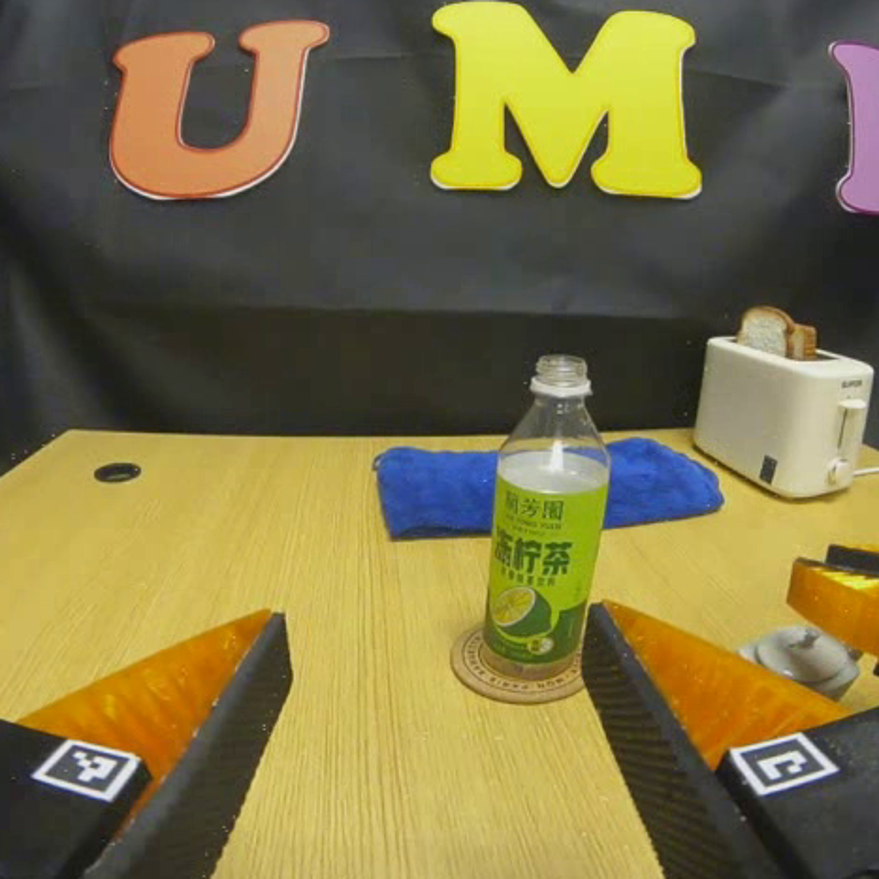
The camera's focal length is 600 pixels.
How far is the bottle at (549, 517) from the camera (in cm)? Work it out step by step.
Real size ≈ 5.3 cm
Opposite edges: (494, 511), (601, 523)
Apparent size = sqrt((601 - 494)^2 + (523 - 511)^2) = 108 px
Depth = focal length * real size / apparent size = 600 * 5.3 / 108 = 29.4 cm
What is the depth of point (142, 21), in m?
0.619
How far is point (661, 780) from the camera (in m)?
0.079
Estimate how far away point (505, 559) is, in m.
0.295
